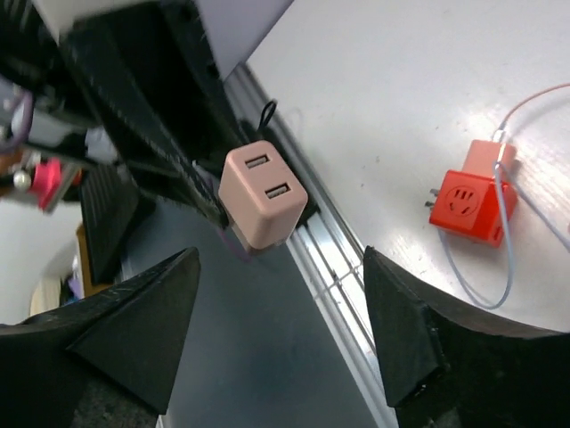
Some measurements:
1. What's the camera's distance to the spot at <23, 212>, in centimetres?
It's about 136 cm away.
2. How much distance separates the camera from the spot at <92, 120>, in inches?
Approximately 12 in.
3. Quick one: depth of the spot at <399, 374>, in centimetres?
Around 10 cm.
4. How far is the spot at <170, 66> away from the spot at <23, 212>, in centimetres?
153 cm
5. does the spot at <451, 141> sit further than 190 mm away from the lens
Yes
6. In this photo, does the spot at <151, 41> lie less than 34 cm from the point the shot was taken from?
Yes
